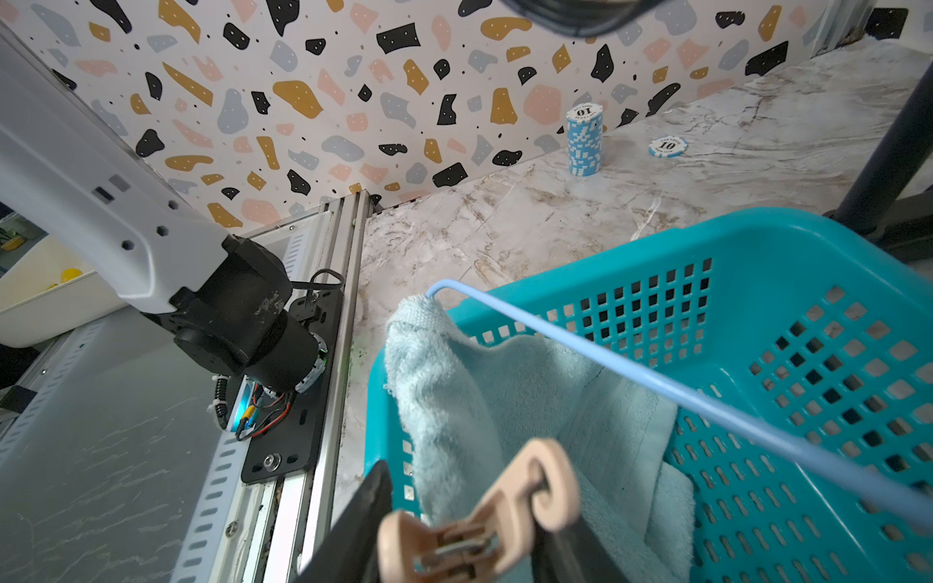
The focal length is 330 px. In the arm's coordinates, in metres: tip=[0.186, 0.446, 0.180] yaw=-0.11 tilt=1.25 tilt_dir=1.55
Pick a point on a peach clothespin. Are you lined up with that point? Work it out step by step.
Peach clothespin: pixel (505, 505)
Where the gripper would land if lowered straight down: (527, 558)
Gap right in the picture: about 0.015 m (as if seen from straight overhead; perspective puts the point's pixel left of the landing spot)
Gap up in the picture: about -0.012 m (as if seen from straight overhead; perspective puts the point's pixel above the landing spot)
Picture right, in the arm's axes = (cos(yaw), sin(yaw)) = (cos(-0.11), sin(-0.11)) = (0.994, -0.110)
Picture up, in the arm's axes = (-sin(yaw), cos(yaw)) = (0.110, 0.994)
Move = gap right * picture right + gap up * picture up = 0.015 * (0.994, -0.110) + (-0.012) * (0.110, 0.994) = (0.014, -0.014) m
Target = tip + move = (0.186, 0.446) + (0.014, -0.014) = (0.200, 0.432) m
Distance to move = sqrt(0.014^2 + (-0.014)^2) = 0.01980 m
Lined up (within 0.02 m)? 0.01980 < 0.02, so yes
